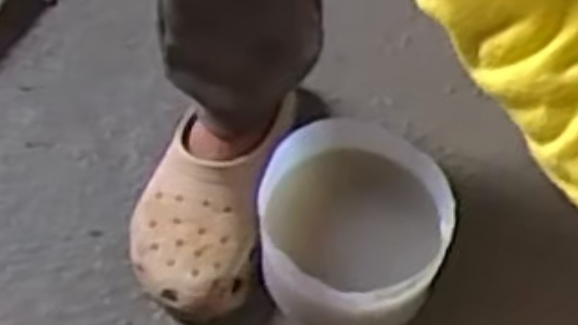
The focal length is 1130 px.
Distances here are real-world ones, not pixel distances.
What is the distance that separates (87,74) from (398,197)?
14.26 inches

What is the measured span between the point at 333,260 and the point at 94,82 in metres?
0.345

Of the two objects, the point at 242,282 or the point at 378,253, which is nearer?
the point at 378,253

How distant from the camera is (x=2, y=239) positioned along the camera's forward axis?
1033mm

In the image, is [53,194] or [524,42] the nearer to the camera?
[524,42]

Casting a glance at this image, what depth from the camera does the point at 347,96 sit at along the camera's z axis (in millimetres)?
1068

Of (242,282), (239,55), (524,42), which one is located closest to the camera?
(524,42)

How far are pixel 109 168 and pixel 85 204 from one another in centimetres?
4.5

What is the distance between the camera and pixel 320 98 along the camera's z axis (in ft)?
3.472

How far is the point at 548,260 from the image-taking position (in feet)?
3.337

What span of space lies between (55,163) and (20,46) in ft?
0.437

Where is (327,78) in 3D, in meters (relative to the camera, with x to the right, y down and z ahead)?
(0.036, -0.078, 1.058)

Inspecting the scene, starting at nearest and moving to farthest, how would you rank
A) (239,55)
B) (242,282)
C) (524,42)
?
1. (524,42)
2. (239,55)
3. (242,282)

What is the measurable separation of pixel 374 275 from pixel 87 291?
274 millimetres

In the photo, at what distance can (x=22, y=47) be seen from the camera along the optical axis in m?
1.119

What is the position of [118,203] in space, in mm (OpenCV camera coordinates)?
(-158, 38, 1049)

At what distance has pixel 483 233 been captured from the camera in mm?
1019

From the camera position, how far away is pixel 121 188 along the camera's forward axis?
41.53 inches

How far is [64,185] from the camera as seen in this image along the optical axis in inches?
41.70

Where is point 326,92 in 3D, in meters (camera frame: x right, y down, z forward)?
(0.035, -0.065, 1.060)

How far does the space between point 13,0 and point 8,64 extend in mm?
76

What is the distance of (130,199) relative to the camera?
1052 millimetres
